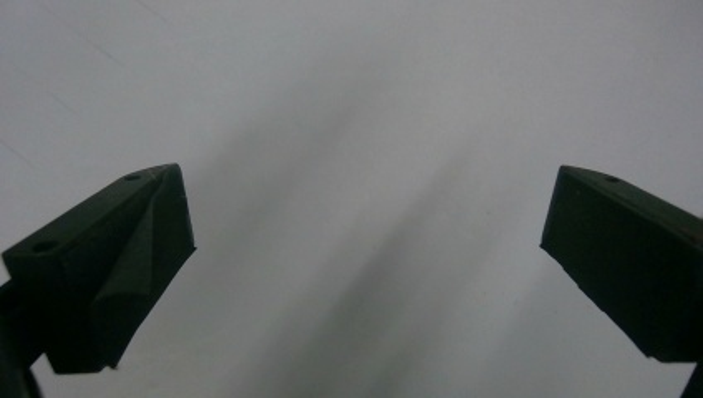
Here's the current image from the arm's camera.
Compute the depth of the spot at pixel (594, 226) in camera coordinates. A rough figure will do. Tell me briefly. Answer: The distance from the camera to the spot at pixel (594, 226) is 8 cm.
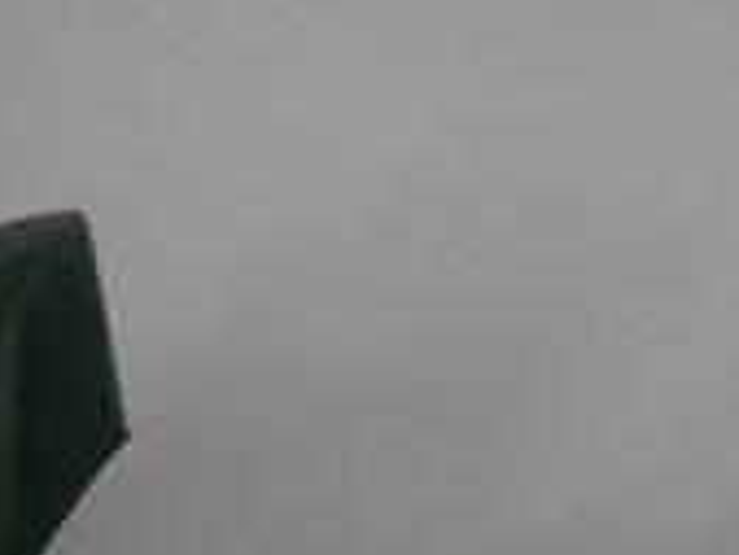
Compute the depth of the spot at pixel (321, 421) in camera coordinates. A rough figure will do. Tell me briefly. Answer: The distance from the camera to the spot at pixel (321, 421) is 15 cm.
